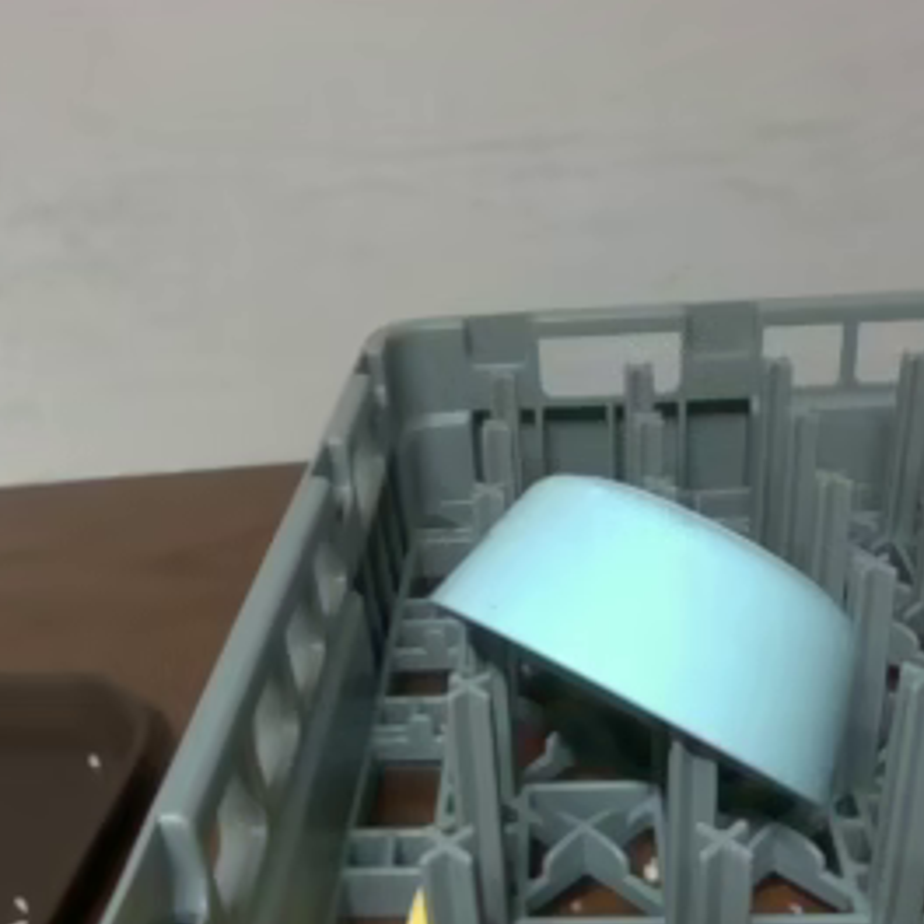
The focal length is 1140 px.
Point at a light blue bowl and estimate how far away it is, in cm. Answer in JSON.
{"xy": [610, 579], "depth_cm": 26.3}
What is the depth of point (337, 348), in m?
0.583
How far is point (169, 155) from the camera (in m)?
0.535
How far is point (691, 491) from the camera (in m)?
0.509
